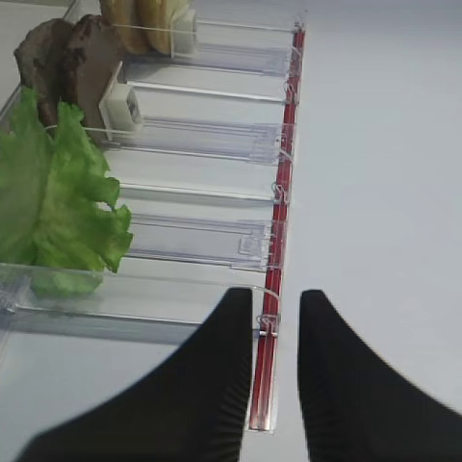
Prompt: Give the horizontal offset in the image from the fingertips to the lettuce. Roughly is fine.
Response: left: 5 in

Prompt: how far do the fingers have to go forward to get to the lettuce
Roughly is fine.
Response: 6 in

